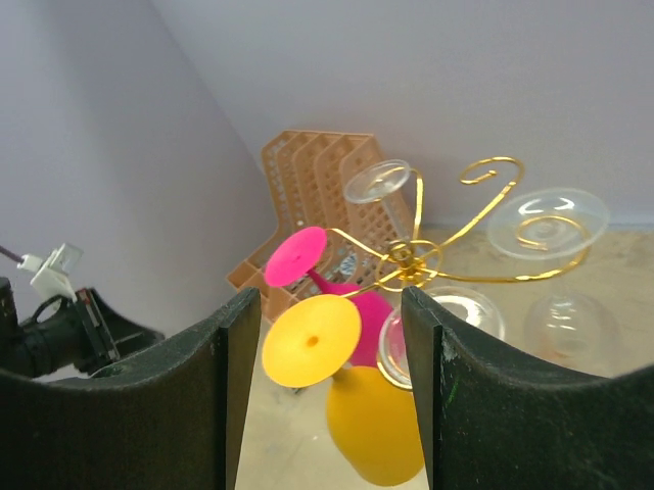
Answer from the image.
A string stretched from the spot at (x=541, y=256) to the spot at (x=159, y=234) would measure 828 mm.
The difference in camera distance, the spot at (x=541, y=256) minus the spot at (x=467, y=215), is -594 mm.
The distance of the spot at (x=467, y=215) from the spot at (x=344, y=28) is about 428 mm.
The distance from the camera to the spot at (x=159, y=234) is 887 mm.
